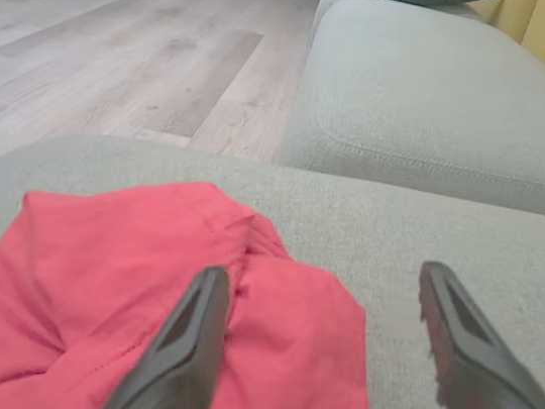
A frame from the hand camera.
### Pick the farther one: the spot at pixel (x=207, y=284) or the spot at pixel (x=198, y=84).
The spot at pixel (x=198, y=84)

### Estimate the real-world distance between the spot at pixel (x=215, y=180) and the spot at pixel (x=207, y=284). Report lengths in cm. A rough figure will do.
31 cm

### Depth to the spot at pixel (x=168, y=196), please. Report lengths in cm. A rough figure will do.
24 cm

